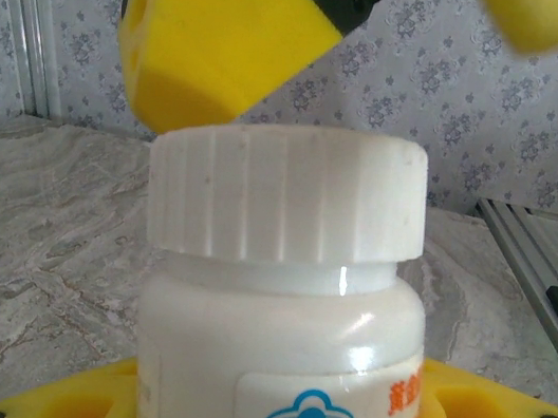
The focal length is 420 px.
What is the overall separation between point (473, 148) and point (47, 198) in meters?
0.586

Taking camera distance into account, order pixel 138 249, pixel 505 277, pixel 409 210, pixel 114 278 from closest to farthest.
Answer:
pixel 409 210, pixel 114 278, pixel 138 249, pixel 505 277

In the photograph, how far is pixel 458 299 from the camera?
17.30 inches

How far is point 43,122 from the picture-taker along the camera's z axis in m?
0.601

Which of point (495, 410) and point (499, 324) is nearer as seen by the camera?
point (495, 410)

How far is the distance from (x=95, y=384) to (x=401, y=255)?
55 mm

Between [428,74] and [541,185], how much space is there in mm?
253

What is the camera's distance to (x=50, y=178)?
48.0 cm

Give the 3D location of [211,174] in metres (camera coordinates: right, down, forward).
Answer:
(-0.008, -0.004, 0.047)

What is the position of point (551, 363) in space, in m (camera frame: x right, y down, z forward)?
(0.250, 0.142, 0.385)

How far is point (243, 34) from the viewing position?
0.096 meters

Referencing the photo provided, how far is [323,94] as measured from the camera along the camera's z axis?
622 millimetres

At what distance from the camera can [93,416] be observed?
66 millimetres

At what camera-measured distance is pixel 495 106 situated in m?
0.601

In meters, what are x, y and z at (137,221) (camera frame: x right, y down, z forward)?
(-0.153, 0.013, 0.444)

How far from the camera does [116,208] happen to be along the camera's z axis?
45.6cm

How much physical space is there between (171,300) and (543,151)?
2.322 ft

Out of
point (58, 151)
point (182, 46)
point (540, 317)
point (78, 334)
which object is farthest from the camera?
point (58, 151)

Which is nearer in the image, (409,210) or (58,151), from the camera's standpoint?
(409,210)

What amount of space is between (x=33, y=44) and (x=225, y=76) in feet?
2.204

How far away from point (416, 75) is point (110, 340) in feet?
1.703

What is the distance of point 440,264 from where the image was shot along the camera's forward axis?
48.8 cm

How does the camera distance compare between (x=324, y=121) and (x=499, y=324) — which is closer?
(x=499, y=324)
